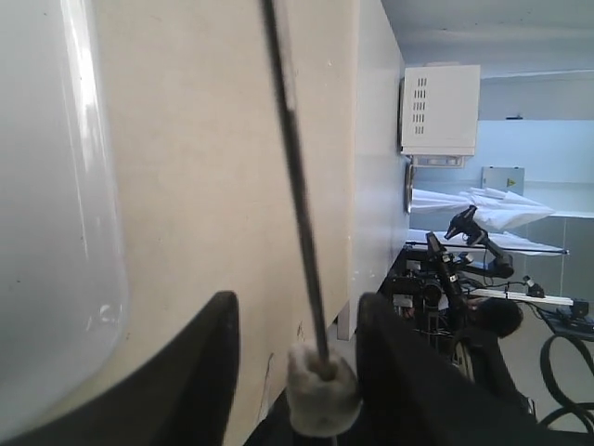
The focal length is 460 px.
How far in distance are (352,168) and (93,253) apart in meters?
0.679

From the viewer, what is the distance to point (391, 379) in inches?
3.41

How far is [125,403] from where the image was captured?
0.069 meters

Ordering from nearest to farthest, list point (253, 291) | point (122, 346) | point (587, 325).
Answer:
1. point (122, 346)
2. point (253, 291)
3. point (587, 325)

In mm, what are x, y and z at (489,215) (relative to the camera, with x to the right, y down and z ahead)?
(1473, 100, 3494)

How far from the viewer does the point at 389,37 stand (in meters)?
1.291

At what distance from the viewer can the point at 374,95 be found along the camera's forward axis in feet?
3.570

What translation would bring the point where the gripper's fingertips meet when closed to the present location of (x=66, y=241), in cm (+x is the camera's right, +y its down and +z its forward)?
(-11.3, -1.3, 10.4)

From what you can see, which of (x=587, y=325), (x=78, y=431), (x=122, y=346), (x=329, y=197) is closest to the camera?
(x=78, y=431)

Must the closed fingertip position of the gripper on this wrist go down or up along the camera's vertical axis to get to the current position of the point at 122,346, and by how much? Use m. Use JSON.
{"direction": "down", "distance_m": 0.052}

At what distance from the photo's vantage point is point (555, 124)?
4.244 metres

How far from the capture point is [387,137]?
4.340ft

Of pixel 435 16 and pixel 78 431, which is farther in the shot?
pixel 435 16

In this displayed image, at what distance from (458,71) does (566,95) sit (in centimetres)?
267.8

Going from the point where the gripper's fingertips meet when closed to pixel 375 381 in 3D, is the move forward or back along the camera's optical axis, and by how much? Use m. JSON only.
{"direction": "back", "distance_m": 0.021}

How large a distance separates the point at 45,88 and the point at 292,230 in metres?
0.377

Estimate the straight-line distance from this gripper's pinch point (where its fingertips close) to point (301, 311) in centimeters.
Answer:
48.7

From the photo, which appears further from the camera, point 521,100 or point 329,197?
point 521,100

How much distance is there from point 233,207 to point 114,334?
0.172 metres

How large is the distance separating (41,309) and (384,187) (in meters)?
1.176

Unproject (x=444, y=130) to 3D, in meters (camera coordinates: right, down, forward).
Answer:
(0.485, -0.233, 1.500)

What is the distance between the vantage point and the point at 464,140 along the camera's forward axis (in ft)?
4.880

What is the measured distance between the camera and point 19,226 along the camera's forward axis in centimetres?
20.0

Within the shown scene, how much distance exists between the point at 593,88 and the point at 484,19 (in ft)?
8.419

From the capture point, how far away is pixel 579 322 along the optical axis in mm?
1605

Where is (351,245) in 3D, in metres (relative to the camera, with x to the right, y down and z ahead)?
(0.108, 0.085, 0.887)
